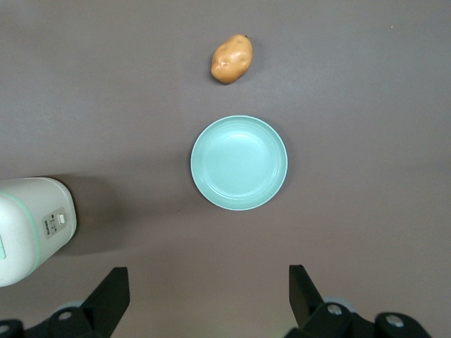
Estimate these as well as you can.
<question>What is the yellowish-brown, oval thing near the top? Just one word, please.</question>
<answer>Potato</answer>
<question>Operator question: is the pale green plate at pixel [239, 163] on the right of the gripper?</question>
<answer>yes</answer>
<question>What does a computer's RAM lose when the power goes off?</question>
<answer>The data stored in it</answer>
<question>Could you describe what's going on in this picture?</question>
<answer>Several items sit on a plain grey-brown surface seen from above, including a potato and a pale turquoise plate. A white rounded object with a control panel is partly in view on the left. Two dark gripper fingers reach in from the bottom edge.</answer>
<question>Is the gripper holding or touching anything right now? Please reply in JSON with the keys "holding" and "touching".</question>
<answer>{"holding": null, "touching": null}</answer>
